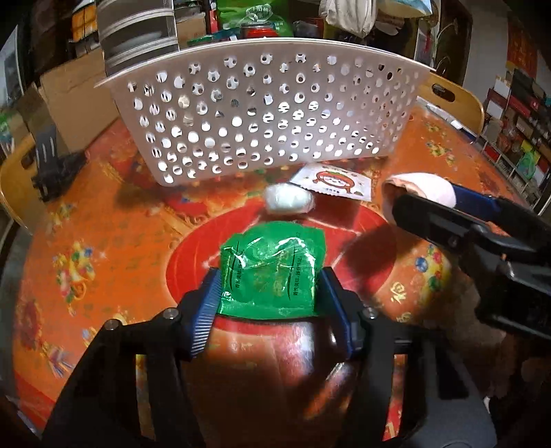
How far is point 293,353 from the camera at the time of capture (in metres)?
0.10

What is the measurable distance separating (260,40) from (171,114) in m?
0.08

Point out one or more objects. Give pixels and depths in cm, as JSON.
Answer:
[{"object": "tomato cartoon", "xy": [332, 181], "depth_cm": 16.6}, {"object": "white perforated basket", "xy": [269, 114], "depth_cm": 14.4}, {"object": "green plastic packet", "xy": [271, 272], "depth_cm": 11.3}]

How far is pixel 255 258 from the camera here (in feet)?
0.38

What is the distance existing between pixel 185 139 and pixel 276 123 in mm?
71

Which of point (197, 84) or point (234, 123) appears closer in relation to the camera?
point (197, 84)

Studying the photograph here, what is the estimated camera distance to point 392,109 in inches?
6.14

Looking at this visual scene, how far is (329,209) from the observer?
0.17 meters

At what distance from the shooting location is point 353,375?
0.302 ft

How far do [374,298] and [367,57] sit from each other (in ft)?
0.57

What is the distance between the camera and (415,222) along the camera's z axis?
0.09 meters

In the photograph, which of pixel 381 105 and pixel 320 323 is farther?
pixel 381 105

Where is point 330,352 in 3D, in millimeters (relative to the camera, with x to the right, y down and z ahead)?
(36, 80, 104)

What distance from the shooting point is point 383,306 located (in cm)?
11.8

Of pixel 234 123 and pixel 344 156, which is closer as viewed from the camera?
pixel 234 123

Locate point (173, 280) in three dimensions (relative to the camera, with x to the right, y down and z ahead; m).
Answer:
(-0.069, 0.045, 0.136)

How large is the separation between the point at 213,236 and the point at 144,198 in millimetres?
98

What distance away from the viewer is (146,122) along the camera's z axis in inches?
4.95
